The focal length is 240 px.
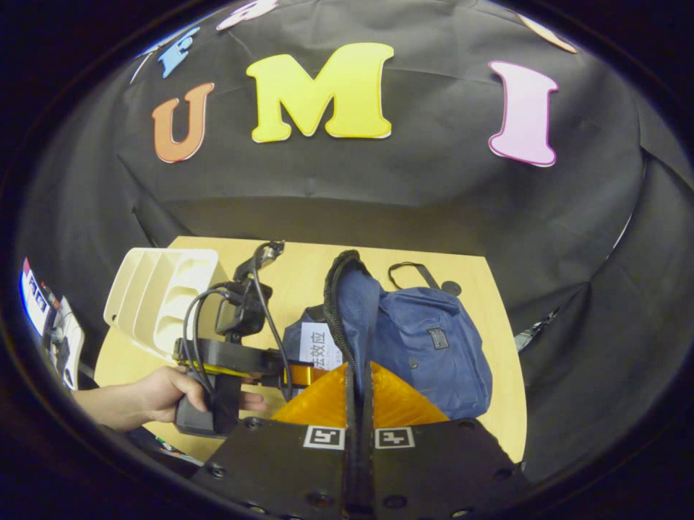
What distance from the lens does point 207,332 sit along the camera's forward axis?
368 millimetres

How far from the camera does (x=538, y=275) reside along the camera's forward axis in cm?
61.8

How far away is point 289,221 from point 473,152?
563 millimetres

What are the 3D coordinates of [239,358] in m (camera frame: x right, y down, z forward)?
(-0.092, 0.091, 0.169)

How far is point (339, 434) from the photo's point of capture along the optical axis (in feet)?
0.199

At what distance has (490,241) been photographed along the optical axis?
0.616m

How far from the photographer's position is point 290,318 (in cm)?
52.5

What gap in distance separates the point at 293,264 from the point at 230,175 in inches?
15.33

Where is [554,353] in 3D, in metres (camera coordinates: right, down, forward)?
(0.803, 0.386, 0.585)

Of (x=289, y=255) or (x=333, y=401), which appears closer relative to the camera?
(x=333, y=401)

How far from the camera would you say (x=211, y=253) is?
43.4 cm

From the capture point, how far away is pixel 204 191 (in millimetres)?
706

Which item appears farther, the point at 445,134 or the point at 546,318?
the point at 546,318

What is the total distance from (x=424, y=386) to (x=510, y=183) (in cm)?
56.5

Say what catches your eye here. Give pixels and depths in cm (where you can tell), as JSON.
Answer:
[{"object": "small tag", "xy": [434, 338], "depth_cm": 39.8}, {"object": "white slotted plastic bookshelf", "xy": [152, 296]}]

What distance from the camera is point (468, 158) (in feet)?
1.546

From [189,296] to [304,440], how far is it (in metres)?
0.454

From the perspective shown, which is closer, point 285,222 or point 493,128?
point 493,128
